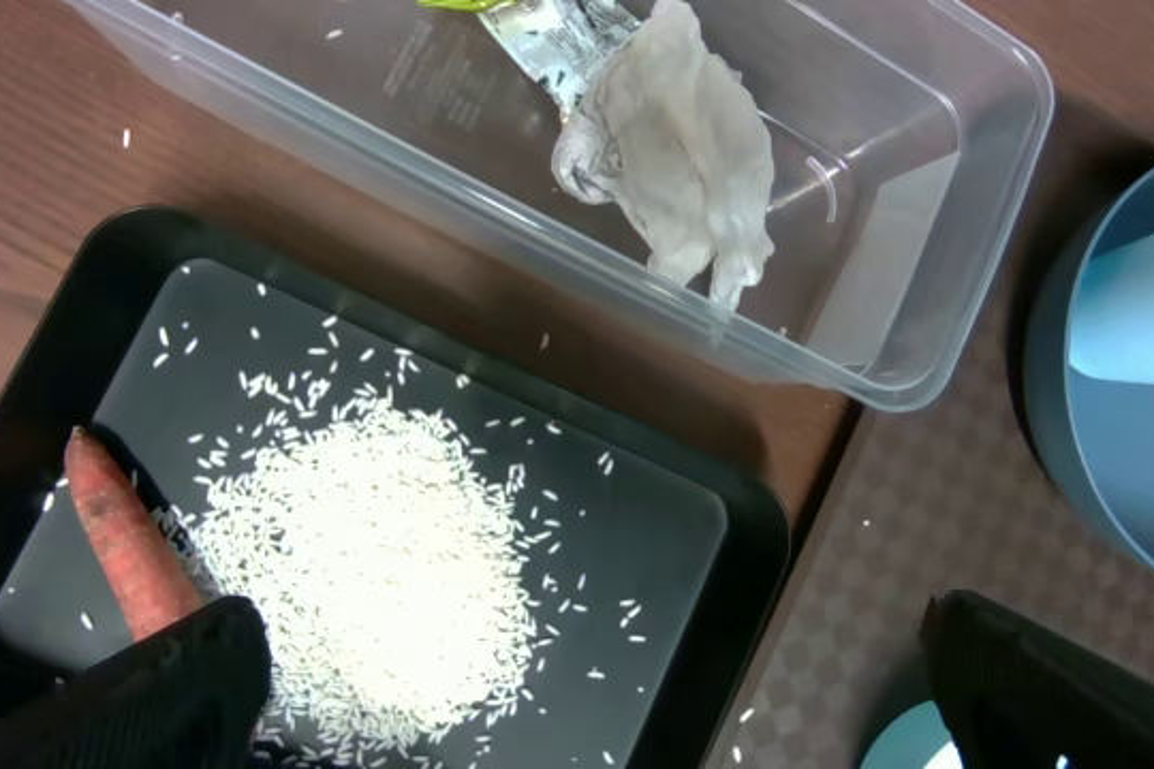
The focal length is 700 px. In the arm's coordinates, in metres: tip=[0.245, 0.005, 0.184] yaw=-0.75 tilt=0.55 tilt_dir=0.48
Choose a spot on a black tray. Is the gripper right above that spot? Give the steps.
Black tray: pixel (678, 541)
Spot straight below the gripper: (493, 493)
Error right in the image: about 0.078 m
Error up in the image: about -0.023 m
Image right, in the arm's axes = (cos(yaw), sin(yaw)) = (cos(-0.75), sin(-0.75)) = (0.732, -0.682)
Image up, in the arm's axes = (-sin(yaw), cos(yaw)) = (0.682, 0.732)
Move = error right * image right + error up * image up = 0.078 * (0.732, -0.682) + (-0.023) * (0.682, 0.732) = (0.041, -0.070) m
Goal = tip + move = (0.245, 0.005) + (0.041, -0.070) = (0.286, -0.065) m
Distance to move = sqrt(0.041^2 + (-0.070)^2) = 0.081 m
Lined up (within 0.02 m)? 0.081 >= 0.02, so no
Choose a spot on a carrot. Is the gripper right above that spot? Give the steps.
Carrot: pixel (150, 586)
Spot straight below the gripper: (493, 493)
Error right in the image: about -0.121 m
Error up in the image: about -0.030 m
Image right, in the arm's axes = (cos(yaw), sin(yaw)) = (cos(-0.75), sin(-0.75)) = (0.732, -0.682)
Image up, in the arm's axes = (-sin(yaw), cos(yaw)) = (0.682, 0.732)
Move = error right * image right + error up * image up = -0.121 * (0.732, -0.682) + (-0.030) * (0.682, 0.732) = (-0.109, 0.061) m
Goal = tip + move = (0.245, 0.005) + (-0.109, 0.061) = (0.136, 0.066) m
Distance to move = sqrt((-0.109)^2 + 0.061^2) = 0.125 m
Lined up (within 0.02 m)? 0.125 >= 0.02, so no
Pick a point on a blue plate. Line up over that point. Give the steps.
Blue plate: pixel (1144, 490)
Spot straight below the gripper: (493, 493)
Error right in the image: about 0.315 m
Error up in the image: about -0.003 m
Image right, in the arm's axes = (cos(yaw), sin(yaw)) = (cos(-0.75), sin(-0.75)) = (0.732, -0.682)
Image up, in the arm's axes = (-sin(yaw), cos(yaw)) = (0.682, 0.732)
Move = error right * image right + error up * image up = 0.315 * (0.732, -0.682) + (-0.003) * (0.682, 0.732) = (0.229, -0.217) m
Goal = tip + move = (0.245, 0.005) + (0.229, -0.217) = (0.474, -0.212) m
Distance to move = sqrt(0.229^2 + (-0.217)^2) = 0.315 m
Already lined up (within 0.02 m)? 0.315 >= 0.02, so no
